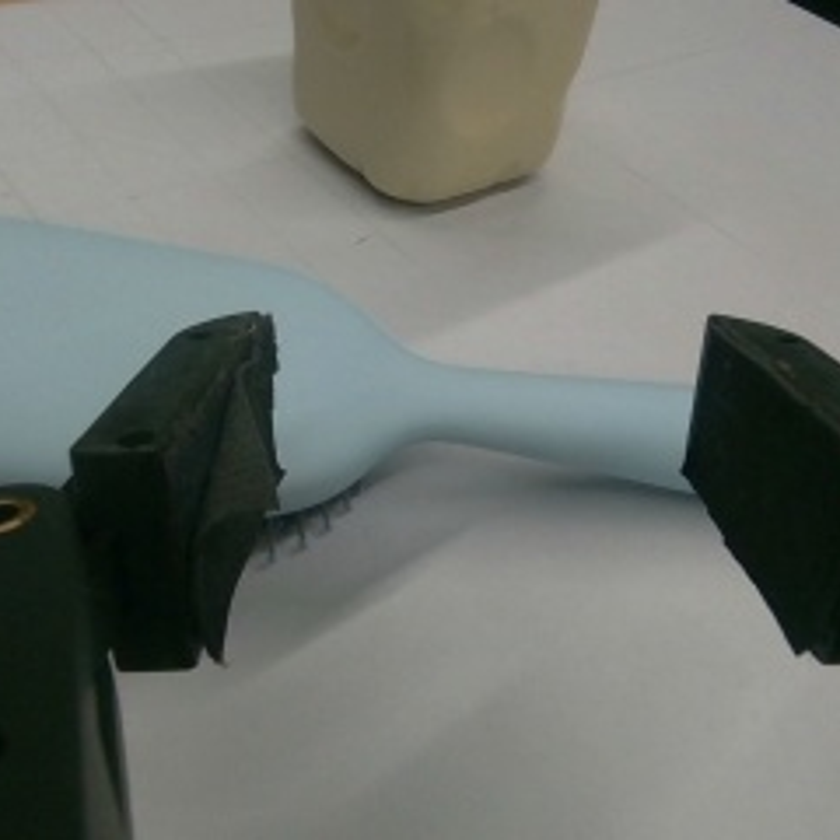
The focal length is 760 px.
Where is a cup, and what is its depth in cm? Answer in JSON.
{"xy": [446, 89], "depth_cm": 23.0}
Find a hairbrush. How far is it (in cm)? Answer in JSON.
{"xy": [54, 358], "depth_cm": 14.2}
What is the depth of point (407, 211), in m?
0.267
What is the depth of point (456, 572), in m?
0.175
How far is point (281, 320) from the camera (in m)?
0.165
